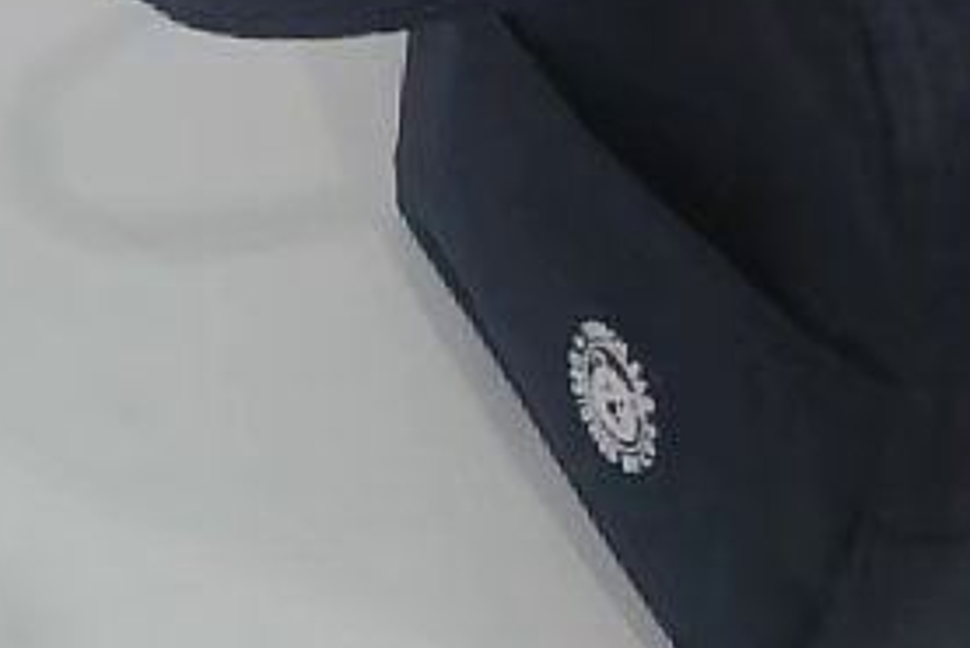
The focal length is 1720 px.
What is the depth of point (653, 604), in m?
0.409
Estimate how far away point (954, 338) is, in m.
0.291
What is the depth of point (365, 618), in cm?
42.2
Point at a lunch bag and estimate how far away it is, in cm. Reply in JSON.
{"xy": [894, 110], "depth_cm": 26.8}
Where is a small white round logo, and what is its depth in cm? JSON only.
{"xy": [614, 394], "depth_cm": 38.1}
